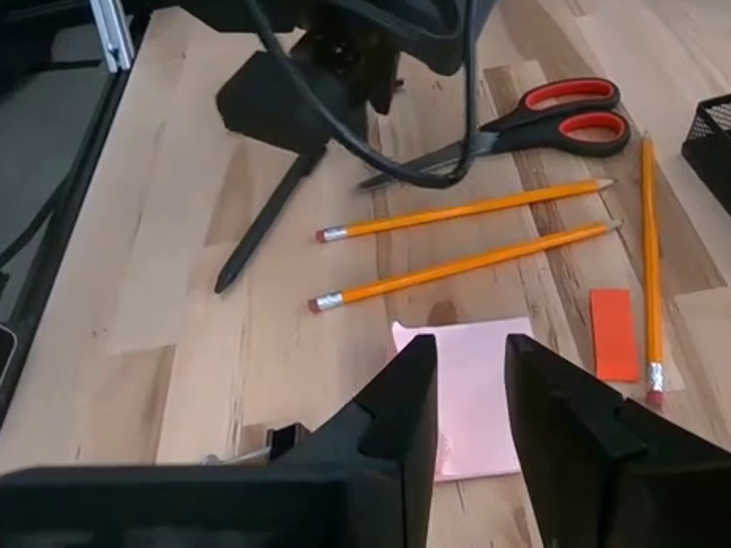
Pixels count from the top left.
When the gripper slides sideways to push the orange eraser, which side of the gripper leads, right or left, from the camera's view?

right

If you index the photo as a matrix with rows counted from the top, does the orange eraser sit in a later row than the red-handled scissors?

yes

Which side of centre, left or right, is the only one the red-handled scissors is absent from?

left

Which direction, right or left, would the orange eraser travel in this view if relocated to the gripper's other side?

left

